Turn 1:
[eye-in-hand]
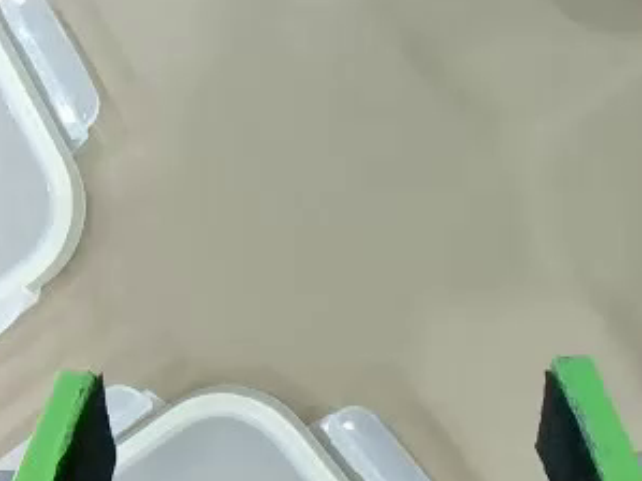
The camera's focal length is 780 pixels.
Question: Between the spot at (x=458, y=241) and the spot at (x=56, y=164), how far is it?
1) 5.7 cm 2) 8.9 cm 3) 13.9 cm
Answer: 3) 13.9 cm

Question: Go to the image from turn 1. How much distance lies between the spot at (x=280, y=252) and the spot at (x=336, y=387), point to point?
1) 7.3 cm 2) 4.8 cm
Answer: 2) 4.8 cm

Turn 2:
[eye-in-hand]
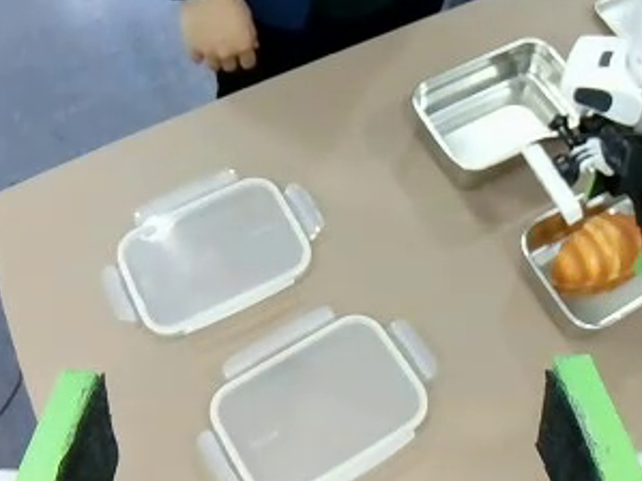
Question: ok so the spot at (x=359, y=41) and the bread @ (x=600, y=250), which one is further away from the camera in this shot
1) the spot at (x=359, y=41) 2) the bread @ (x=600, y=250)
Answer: 1) the spot at (x=359, y=41)

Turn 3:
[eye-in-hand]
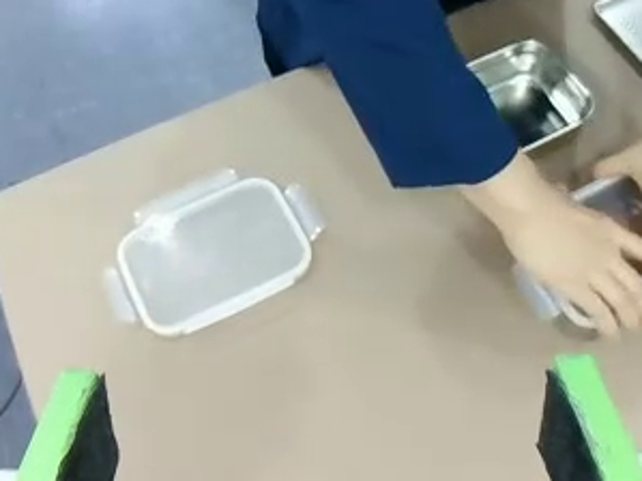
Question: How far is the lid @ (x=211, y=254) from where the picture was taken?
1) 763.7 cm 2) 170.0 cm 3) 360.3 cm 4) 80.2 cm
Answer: 4) 80.2 cm

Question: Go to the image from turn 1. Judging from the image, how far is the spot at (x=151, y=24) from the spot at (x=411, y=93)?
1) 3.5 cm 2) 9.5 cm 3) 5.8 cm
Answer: 2) 9.5 cm

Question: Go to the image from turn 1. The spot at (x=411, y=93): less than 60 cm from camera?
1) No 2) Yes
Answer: 2) Yes

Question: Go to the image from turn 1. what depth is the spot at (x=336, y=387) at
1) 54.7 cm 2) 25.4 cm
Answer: 2) 25.4 cm

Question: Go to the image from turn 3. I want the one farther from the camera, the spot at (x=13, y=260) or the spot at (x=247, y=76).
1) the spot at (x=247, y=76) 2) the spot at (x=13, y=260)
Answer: 1) the spot at (x=247, y=76)

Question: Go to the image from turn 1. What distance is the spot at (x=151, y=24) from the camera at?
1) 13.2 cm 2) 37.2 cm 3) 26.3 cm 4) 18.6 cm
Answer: 3) 26.3 cm

